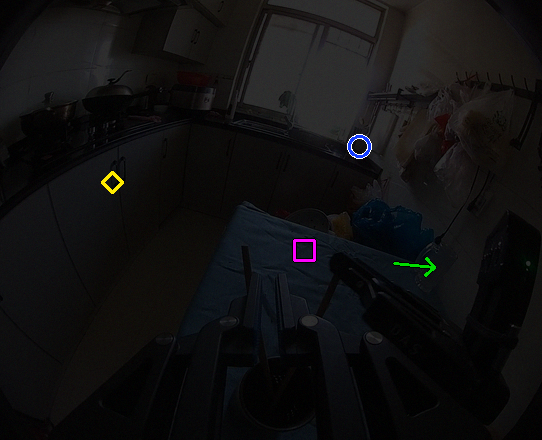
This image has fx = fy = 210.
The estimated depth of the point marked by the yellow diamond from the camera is 0.718 m.
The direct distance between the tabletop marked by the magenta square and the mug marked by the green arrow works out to 0.423 m.
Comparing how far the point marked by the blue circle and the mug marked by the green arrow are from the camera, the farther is the point marked by the blue circle.
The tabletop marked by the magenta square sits 0.503 m from the camera.
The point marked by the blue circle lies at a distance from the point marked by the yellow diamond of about 1.904 m.
